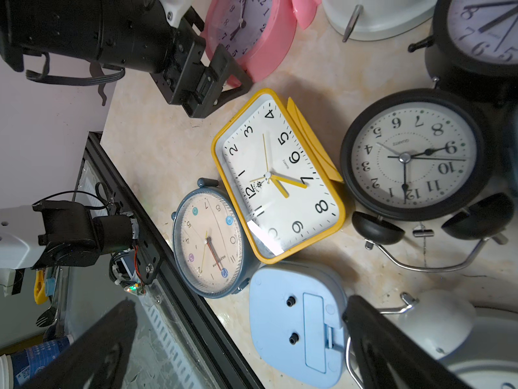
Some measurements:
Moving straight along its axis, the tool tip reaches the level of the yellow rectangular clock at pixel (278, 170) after 0.14 m.
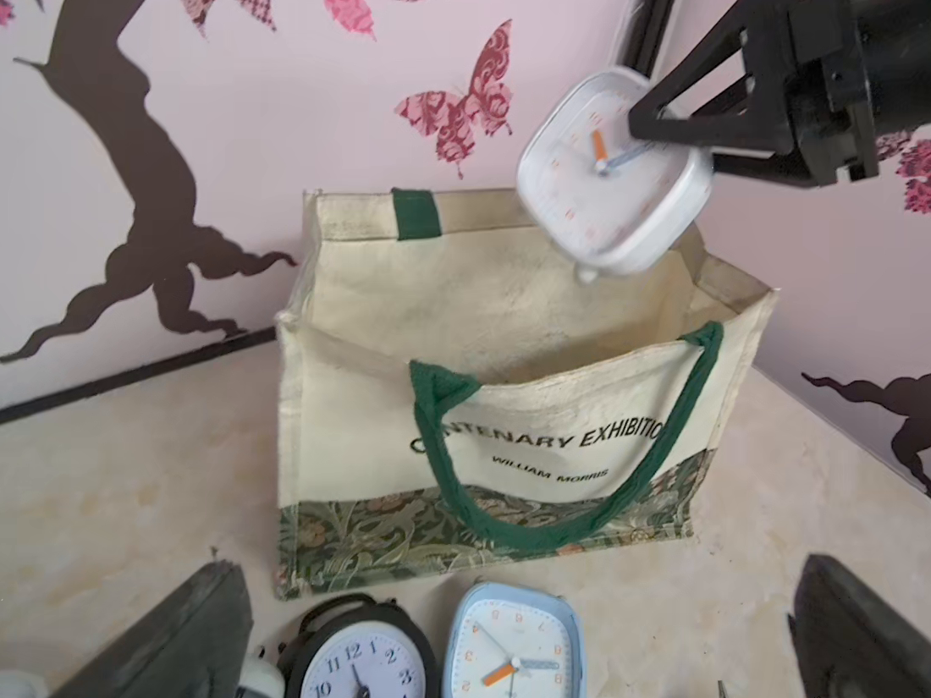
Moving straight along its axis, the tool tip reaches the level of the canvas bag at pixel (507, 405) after 0.18 m.
